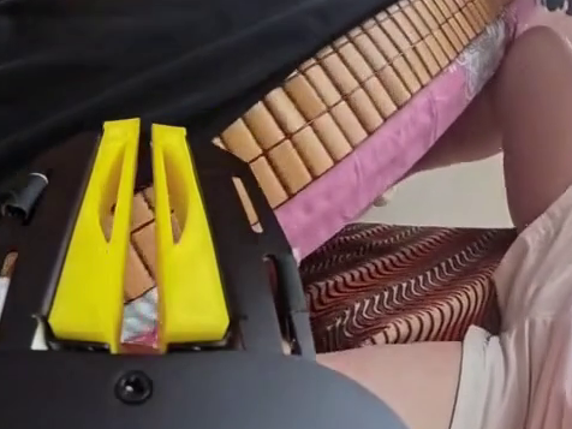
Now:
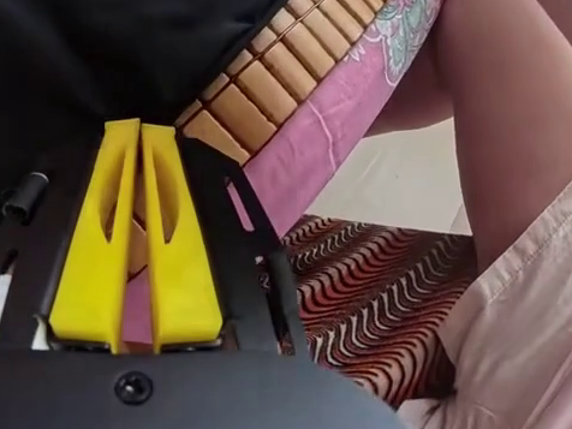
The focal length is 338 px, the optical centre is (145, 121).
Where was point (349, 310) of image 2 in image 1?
[417, 271]
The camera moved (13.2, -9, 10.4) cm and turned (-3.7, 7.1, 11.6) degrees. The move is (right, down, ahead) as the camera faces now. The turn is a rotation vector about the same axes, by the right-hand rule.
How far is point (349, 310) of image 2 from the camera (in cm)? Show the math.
In image 1: (417, 271)
Lens distortion: too large to triangulate
Depth by eye ≈ 27.2 cm
